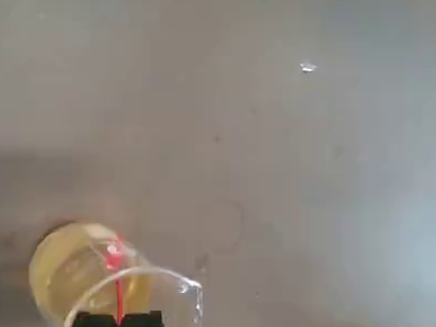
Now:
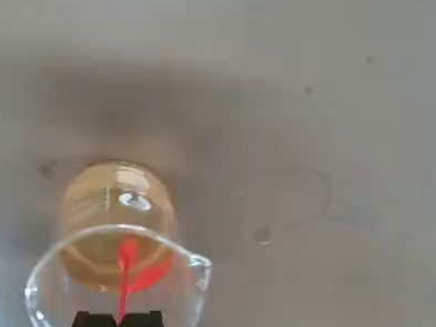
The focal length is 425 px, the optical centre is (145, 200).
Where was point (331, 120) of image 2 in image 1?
[234, 159]
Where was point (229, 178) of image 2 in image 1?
[167, 220]
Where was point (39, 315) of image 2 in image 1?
out of view
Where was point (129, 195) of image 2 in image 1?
[110, 246]
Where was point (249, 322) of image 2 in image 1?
out of view
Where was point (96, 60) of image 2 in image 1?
[46, 135]
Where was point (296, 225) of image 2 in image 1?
[223, 249]
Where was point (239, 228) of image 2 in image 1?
[181, 262]
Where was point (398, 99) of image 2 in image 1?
[275, 137]
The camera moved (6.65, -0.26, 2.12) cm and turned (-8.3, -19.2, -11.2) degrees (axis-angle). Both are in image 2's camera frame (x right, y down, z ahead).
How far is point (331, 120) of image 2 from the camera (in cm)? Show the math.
Match in image 1: (234, 159)
Lens distortion: small
Without the rotation = (234, 159) rotated by (8.3, 19.2, 11.2) degrees = (419, 122)
Disparity in x = 419 - 331 = 88 px
Pixels from centre = 419 - 145 = 274 px
Depth = (focal length * move right - pixels from centre * move ahead) / disparity = (425 * 6.65 - 274 * 2.12) / 88 = (2826.25 - 580.88) / 88 = 2245.37 / 88 = 25.5 cm
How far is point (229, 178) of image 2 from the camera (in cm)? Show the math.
Match in image 1: (167, 220)
Lens distortion: small
Without the rotation = (167, 220) rotated by (8.3, 19.2, 11.2) degrees = (319, 176)
Disparity in x = 319 - 229 = 90 px
Pixels from centre = 319 - 145 = 174 px
Depth = (focal length * move right - pixels from centre * move ahead) / disparity = (425 * 6.65 - 174 * 2.12) / 90 = (2826.25 - 368.88) / 90 = 2457.37 / 90 = 27.3 cm
